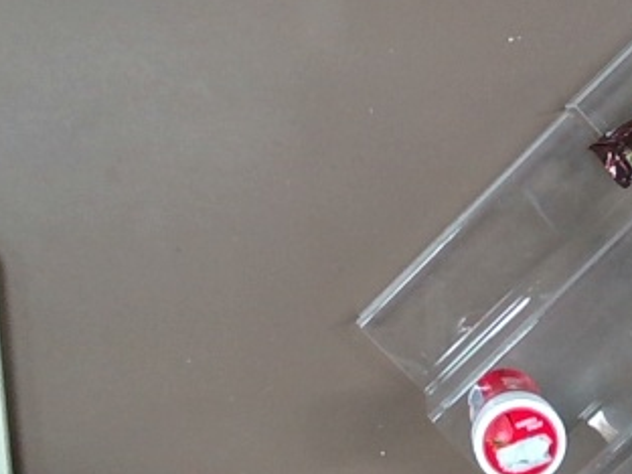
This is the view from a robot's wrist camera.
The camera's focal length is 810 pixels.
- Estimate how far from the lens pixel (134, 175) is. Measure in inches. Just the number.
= 25.2
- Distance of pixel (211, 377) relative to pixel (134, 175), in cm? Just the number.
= 16.8
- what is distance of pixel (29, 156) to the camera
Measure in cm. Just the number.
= 64.9
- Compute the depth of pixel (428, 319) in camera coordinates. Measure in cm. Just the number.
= 61.9
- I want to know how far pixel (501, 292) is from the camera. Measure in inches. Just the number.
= 24.0
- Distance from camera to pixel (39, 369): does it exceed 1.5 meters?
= No
